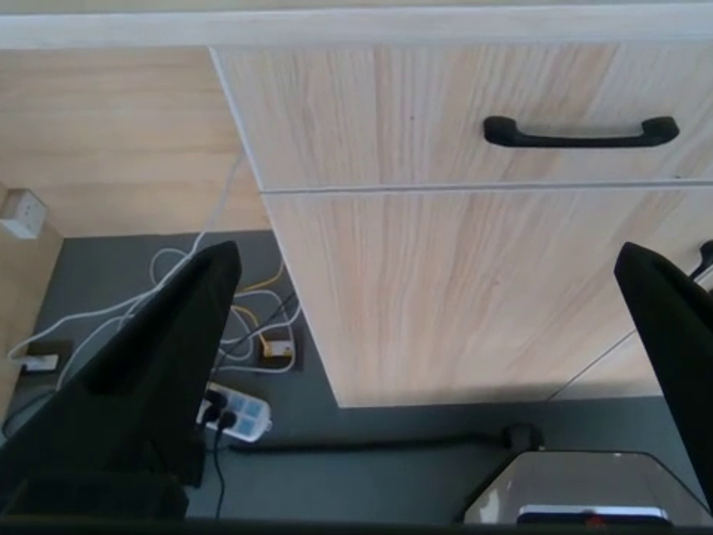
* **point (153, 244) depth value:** 1.182 m
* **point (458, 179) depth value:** 0.366 m
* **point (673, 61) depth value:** 0.272 m
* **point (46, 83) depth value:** 0.842 m
